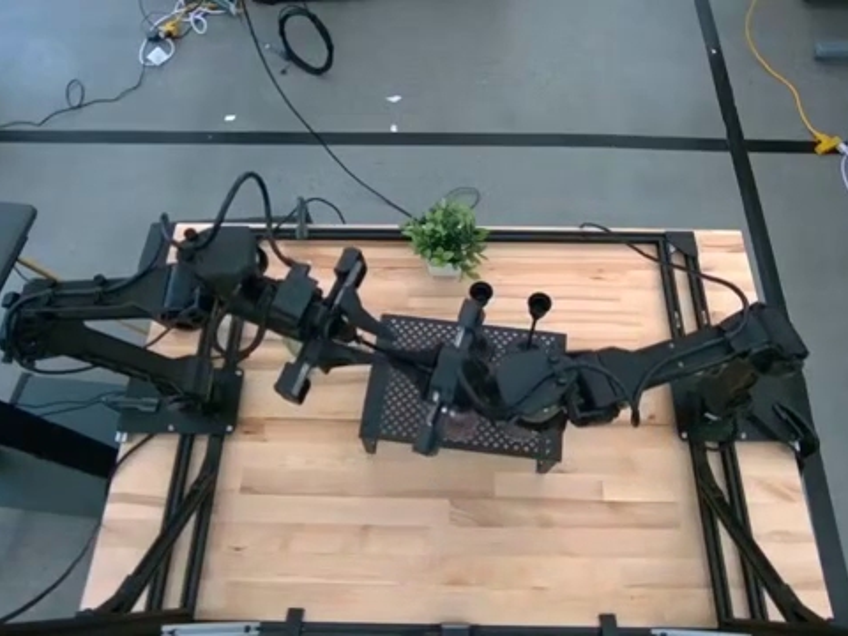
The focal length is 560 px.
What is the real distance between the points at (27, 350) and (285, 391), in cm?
37.3
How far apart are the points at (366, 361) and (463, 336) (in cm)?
11.6
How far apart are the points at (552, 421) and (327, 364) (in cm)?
25.3
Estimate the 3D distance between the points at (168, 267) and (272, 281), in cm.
12.3
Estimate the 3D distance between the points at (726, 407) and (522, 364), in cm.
51.3
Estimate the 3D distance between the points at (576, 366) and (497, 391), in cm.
9.0
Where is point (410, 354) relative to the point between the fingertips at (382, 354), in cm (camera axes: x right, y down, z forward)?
3.5, -0.1, -1.7
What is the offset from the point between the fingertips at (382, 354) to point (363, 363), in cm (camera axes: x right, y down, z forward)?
-1.6, 0.7, -4.7
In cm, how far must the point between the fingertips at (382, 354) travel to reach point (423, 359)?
5.6
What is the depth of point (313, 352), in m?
0.599
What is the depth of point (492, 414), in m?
0.615
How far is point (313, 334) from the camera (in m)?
0.611
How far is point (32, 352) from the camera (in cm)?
69.8
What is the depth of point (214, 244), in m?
0.558
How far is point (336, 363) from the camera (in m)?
0.631
